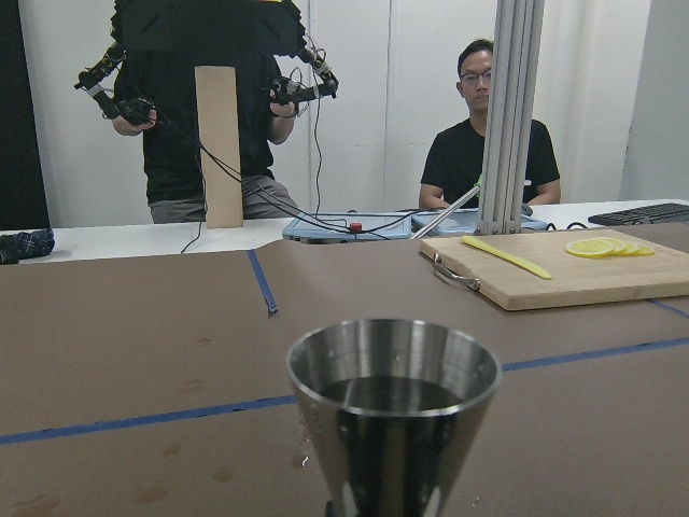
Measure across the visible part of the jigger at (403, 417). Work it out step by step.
Actual size ~ 3.7 cm
Edge pixels: (304, 417), (481, 417)
Size in the image = 481 - 304 = 177 px
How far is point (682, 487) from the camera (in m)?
0.28
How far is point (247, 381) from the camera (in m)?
0.38
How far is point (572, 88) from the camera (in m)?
2.60
